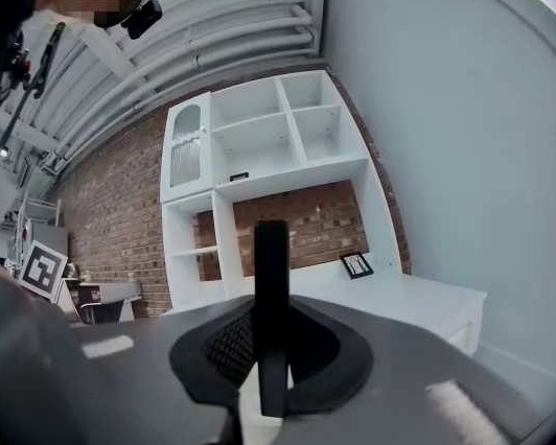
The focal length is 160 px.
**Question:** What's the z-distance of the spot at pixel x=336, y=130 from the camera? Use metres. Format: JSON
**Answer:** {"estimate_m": 0.770}

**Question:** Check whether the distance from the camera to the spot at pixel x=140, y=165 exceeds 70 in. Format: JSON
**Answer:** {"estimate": false}

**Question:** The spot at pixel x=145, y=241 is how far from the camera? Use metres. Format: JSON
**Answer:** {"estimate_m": 0.949}

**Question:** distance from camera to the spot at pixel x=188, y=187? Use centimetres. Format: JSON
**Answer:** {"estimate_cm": 62.9}

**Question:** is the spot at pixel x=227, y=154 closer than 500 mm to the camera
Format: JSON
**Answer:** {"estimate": false}

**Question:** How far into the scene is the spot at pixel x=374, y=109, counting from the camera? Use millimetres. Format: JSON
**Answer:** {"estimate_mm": 761}

